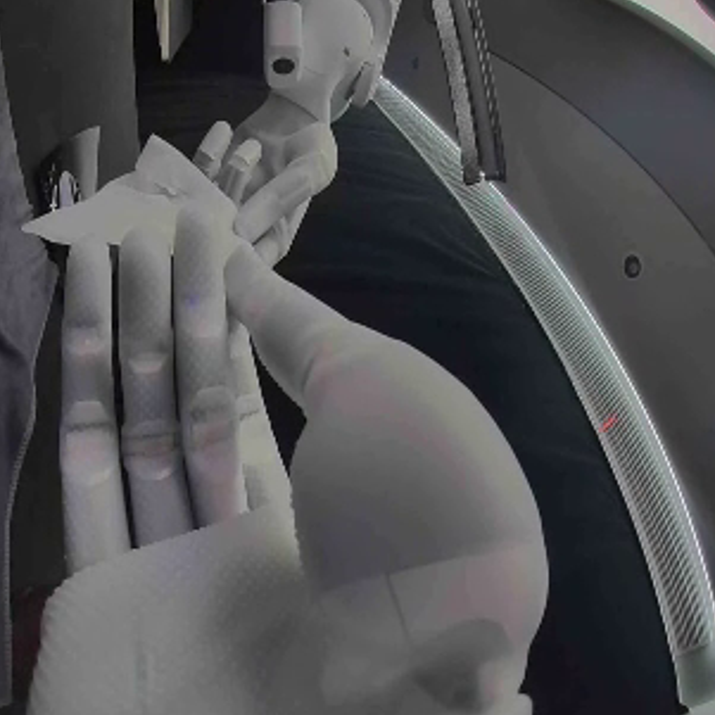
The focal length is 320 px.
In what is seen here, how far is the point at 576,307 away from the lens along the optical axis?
1.14 meters

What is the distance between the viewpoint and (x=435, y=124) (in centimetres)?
162.8

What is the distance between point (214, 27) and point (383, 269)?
168.7cm

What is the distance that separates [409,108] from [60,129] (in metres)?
1.98

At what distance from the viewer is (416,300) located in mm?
1150

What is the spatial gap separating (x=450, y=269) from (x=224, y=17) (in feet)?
5.88

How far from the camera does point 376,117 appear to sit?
188.3cm

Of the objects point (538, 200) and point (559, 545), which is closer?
point (559, 545)

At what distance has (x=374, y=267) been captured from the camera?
1.17 metres

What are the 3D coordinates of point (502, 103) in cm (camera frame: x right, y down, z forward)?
(73.0, -96.1, 129.3)

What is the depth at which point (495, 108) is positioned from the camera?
52.4 cm

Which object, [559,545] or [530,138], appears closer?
[559,545]

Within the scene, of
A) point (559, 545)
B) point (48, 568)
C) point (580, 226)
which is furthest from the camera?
point (580, 226)

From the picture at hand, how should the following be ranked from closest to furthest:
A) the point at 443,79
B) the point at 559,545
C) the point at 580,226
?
1. the point at 559,545
2. the point at 580,226
3. the point at 443,79

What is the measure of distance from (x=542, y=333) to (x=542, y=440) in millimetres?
433

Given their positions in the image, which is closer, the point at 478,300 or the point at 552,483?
the point at 552,483

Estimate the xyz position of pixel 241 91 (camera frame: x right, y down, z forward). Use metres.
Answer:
(-0.641, -1.271, 1.550)

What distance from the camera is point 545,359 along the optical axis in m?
1.22

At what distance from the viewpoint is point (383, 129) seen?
5.937 feet

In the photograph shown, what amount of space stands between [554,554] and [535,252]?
0.94m

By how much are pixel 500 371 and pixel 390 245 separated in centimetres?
56.7

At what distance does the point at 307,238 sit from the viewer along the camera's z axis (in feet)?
3.76

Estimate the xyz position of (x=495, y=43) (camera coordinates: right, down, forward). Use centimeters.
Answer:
(73.2, -122.0, 123.6)
